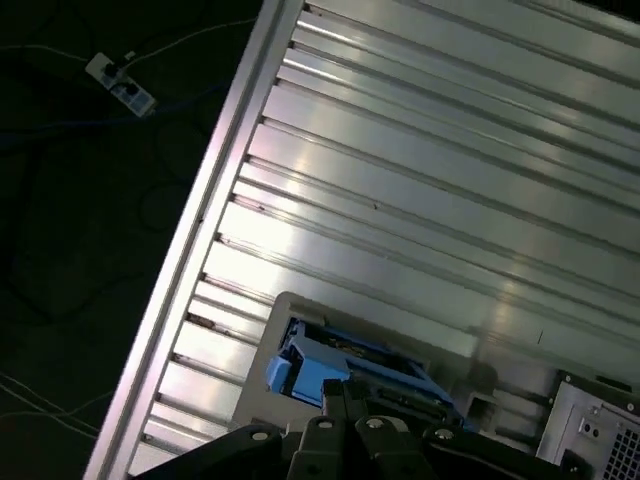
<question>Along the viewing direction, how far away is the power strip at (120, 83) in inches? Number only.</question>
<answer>46.7</answer>
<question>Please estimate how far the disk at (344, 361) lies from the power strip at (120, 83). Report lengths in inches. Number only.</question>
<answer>49.7</answer>
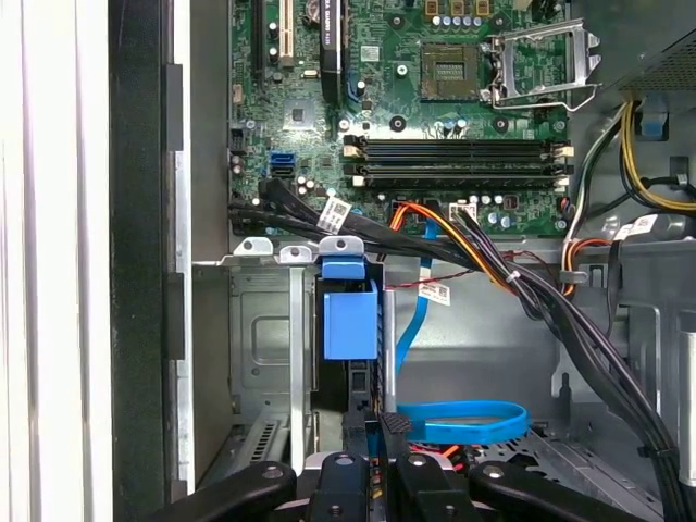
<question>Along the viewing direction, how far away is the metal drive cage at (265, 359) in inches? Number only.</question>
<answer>12.7</answer>
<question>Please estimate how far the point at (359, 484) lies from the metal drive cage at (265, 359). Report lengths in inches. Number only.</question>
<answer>9.0</answer>
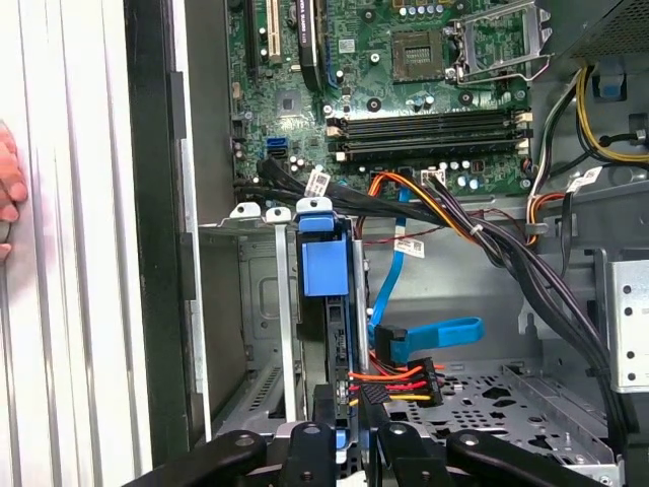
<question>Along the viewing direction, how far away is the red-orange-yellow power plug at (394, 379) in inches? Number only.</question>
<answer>7.9</answer>
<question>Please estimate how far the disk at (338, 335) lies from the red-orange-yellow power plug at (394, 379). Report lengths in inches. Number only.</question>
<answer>1.4</answer>
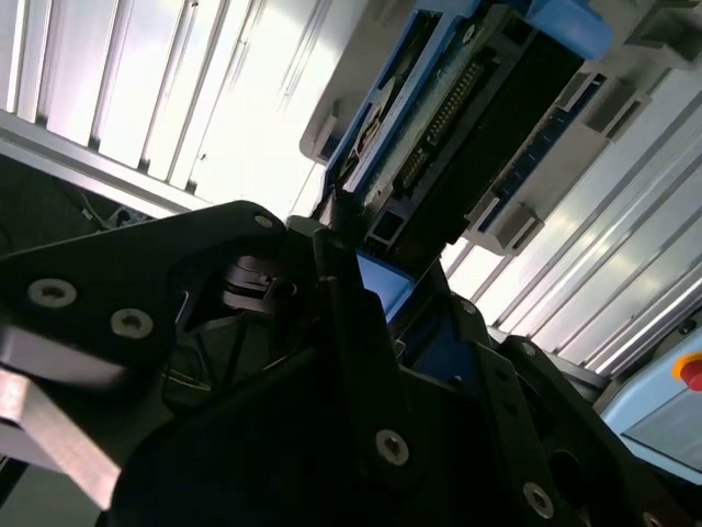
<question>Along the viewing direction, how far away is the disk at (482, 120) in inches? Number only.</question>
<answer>4.3</answer>
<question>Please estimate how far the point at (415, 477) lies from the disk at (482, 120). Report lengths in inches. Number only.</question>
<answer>3.3</answer>
